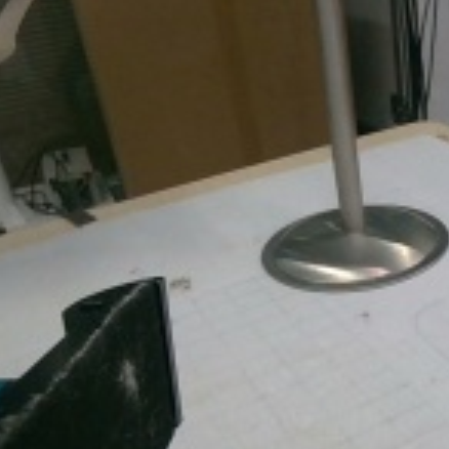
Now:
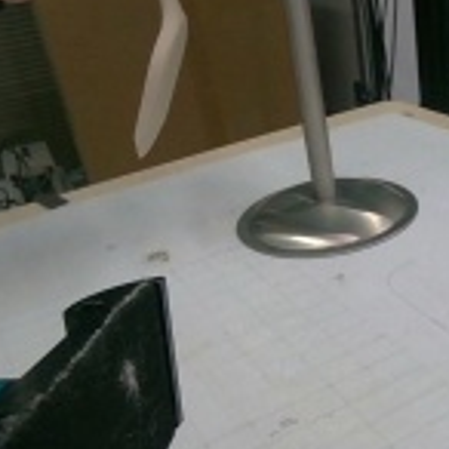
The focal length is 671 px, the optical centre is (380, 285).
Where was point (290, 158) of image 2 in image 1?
[319, 181]
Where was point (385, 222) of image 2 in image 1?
[416, 256]
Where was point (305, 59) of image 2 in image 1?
[337, 86]
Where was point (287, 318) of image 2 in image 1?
[307, 359]
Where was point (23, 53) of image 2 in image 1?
[66, 60]
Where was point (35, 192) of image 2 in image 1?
[73, 197]
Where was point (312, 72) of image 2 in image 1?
[343, 99]
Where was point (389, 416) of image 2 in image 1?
out of view
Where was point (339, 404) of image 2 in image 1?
out of view
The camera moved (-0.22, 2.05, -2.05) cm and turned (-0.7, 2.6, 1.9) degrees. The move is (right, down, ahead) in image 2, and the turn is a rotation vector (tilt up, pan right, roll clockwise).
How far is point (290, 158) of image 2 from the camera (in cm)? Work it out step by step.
Match in image 1: (319, 181)
Lens distortion: small
Corrected for the turn = (319, 181) rotated by (0.7, -2.6, -1.9) degrees = (284, 175)
Disparity in y = 175 - 158 = 17 px
Pixels from centre = 175 - 285 = -110 px
Depth = (focal length * move down - pixels from centre * move ahead) / disparity = (671 * 2.05 - (-110) * (-2.05)) / 17 = (1375.55 - 225.5) / 17 = 1150.05 / 17 = 67.6 cm
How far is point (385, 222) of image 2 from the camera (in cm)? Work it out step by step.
Match in image 1: (416, 256)
Lens distortion: small
Corrected for the turn = (416, 256) rotated by (0.7, -2.6, -1.9) degrees = (384, 247)
Disparity in y = 247 - 222 = 25 px
Pixels from centre = 247 - 285 = -38 px
Depth = (focal length * move down - pixels from centre * move ahead) / disparity = (671 * 2.05 - (-38) * (-2.05)) / 25 = (1375.55 - 77.9) / 25 = 1297.65 / 25 = 51.9 cm
